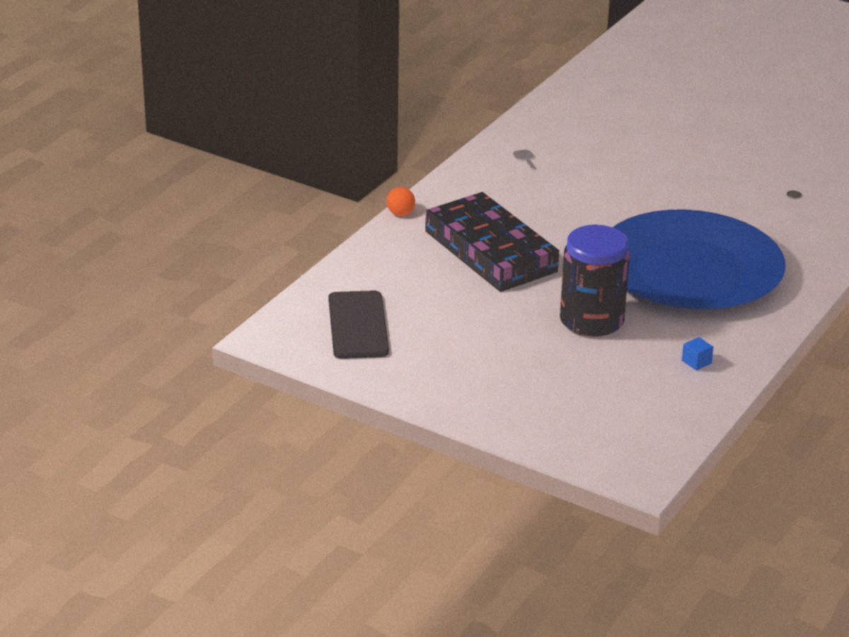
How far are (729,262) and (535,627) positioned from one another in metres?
0.659

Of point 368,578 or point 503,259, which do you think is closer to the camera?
point 503,259

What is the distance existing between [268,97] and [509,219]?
4.551 feet

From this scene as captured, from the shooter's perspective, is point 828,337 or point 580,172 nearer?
point 580,172

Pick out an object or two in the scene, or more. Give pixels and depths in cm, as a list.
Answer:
- plate (700, 259): 279.7 cm
- ball (400, 201): 285.9 cm

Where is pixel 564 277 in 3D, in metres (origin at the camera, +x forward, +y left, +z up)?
(2.624, -0.176, 0.052)

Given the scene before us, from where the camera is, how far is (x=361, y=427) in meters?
3.499

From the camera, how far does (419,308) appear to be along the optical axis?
106.11 inches

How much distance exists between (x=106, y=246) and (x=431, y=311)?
1.417 metres

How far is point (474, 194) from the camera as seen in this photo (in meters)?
2.868

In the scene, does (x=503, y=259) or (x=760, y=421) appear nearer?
(x=503, y=259)

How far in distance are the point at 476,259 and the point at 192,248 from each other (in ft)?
4.294

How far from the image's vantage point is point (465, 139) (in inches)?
170.61

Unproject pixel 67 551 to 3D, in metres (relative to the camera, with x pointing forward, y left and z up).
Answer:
(3.223, 0.549, -0.359)

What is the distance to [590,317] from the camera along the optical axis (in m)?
2.624

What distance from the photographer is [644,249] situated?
281.5 centimetres

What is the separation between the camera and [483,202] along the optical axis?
2851 mm

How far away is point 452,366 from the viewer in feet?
8.488
